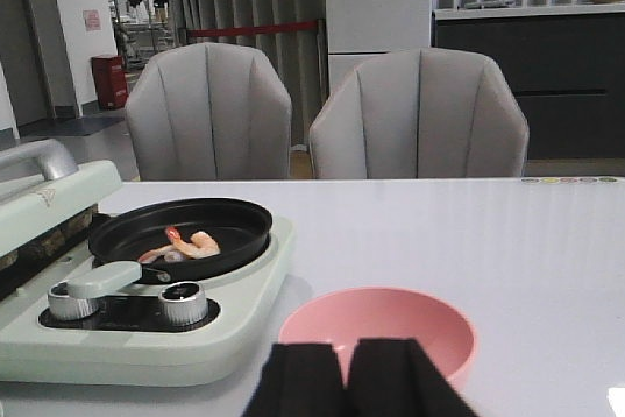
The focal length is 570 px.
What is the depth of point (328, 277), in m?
0.601
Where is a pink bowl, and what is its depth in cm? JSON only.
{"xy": [378, 325], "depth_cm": 44.9}
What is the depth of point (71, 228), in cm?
56.8
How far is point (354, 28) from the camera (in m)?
3.182
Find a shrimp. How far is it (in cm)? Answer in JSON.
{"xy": [191, 244], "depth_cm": 52.6}
